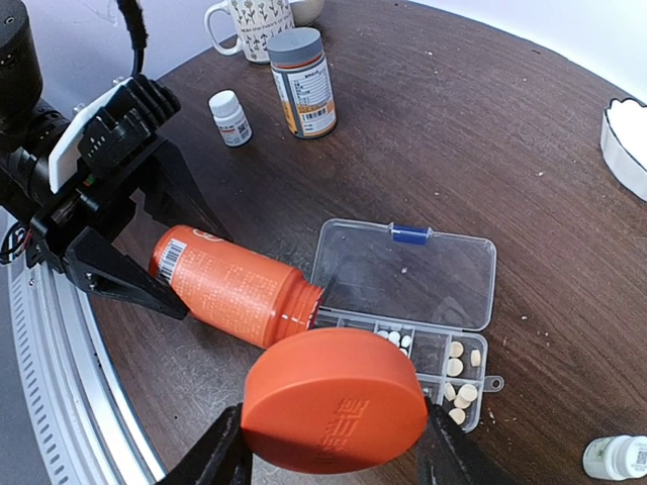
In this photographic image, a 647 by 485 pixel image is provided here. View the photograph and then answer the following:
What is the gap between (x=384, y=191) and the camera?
0.30 m

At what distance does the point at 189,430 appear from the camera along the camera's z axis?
0.692 ft

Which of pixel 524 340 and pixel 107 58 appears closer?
pixel 524 340

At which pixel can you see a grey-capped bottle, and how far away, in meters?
[303, 81], 0.291 meters

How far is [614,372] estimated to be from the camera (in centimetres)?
18.0

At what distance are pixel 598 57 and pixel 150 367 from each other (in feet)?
2.29

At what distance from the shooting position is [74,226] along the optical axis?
6.22 inches

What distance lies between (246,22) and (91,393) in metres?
0.48

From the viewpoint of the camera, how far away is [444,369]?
207mm

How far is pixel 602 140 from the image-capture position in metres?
0.28

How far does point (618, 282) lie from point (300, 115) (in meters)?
0.33

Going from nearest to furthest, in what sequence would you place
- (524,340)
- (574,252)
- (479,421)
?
1. (479,421)
2. (524,340)
3. (574,252)

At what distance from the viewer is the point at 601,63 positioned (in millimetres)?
368

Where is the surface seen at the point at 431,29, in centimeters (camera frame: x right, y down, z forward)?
(16.8, -34.3, 47.0)

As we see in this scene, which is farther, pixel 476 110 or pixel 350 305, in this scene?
pixel 476 110

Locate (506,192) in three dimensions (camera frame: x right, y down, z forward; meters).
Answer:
(0.162, -0.043, 0.280)

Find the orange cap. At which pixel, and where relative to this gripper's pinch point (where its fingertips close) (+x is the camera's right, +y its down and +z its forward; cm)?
(334, 399), offset (0.0, -1.8, -1.9)

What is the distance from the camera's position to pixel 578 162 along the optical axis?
28.6 cm
